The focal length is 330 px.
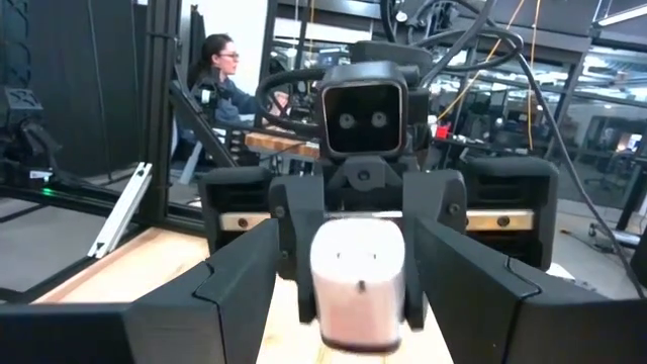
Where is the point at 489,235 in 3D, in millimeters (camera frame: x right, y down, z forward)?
(92, 31, 180)

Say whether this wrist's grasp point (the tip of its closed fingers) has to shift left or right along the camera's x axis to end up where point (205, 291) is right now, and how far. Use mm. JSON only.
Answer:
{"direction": "left", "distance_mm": 33}

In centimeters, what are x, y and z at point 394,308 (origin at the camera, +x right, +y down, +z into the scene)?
(2.1, 3.7, 9.3)

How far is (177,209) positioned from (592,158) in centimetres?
474.1

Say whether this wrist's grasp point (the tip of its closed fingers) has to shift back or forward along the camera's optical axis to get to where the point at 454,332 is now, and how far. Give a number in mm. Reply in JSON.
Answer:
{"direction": "back", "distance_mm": 28}

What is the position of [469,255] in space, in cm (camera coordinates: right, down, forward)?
(3.4, 1.8, 7.6)

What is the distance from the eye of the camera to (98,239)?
0.445 m

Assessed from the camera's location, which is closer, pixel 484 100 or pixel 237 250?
pixel 237 250

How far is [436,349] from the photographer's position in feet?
1.226

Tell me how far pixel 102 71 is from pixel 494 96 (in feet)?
13.293

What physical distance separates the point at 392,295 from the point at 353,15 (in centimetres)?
445.5

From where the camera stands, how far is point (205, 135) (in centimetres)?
49.7

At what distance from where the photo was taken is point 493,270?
6.9cm

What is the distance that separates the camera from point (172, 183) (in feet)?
1.776

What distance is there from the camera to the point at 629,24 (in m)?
3.658

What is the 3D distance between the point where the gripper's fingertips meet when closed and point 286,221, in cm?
6.6

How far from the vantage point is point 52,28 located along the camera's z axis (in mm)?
2308

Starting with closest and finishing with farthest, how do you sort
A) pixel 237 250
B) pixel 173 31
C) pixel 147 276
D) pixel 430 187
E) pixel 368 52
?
pixel 237 250, pixel 430 187, pixel 368 52, pixel 147 276, pixel 173 31

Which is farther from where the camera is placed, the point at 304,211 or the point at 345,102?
the point at 345,102

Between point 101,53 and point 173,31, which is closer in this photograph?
point 173,31

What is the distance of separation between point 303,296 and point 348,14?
4.443m

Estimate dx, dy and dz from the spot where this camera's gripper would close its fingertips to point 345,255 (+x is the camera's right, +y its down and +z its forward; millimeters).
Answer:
(-4, 4, -13)

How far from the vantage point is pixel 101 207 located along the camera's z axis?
1.791 ft

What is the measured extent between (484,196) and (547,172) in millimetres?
31

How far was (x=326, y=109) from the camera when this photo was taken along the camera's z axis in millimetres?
182

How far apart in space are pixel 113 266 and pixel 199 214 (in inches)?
6.64

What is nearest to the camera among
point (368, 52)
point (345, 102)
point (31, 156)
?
point (345, 102)
